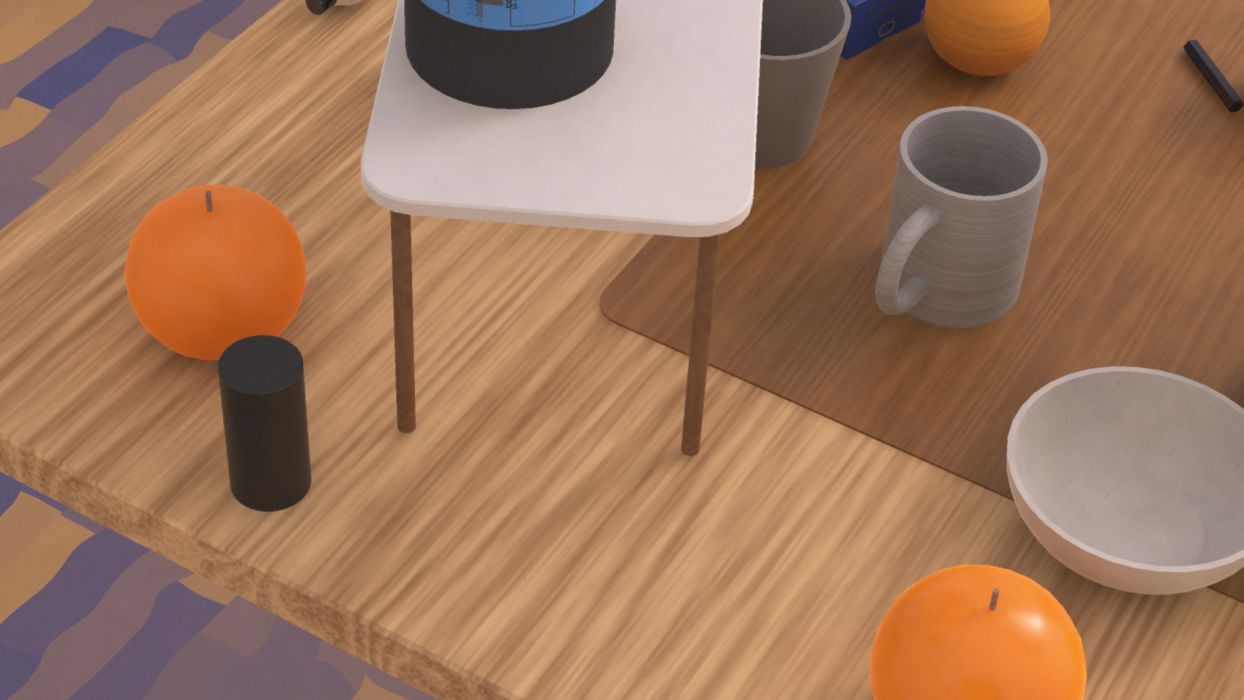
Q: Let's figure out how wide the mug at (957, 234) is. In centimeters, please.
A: 7 cm
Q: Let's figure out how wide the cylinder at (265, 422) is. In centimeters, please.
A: 3 cm
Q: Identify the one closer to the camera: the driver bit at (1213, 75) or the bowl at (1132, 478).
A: the bowl
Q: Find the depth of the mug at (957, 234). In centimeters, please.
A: 107 cm
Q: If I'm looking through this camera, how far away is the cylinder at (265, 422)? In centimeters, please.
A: 98 cm
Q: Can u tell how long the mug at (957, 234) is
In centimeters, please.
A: 10 cm
